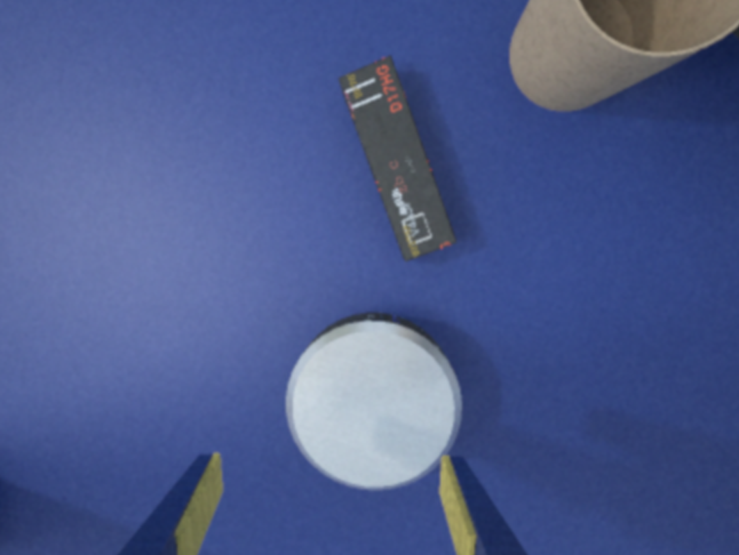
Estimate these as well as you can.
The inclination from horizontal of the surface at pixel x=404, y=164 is 0°.
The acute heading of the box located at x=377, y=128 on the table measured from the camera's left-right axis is 69°.
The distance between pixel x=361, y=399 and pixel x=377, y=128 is 12.6 centimeters.
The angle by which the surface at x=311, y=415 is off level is 0°.
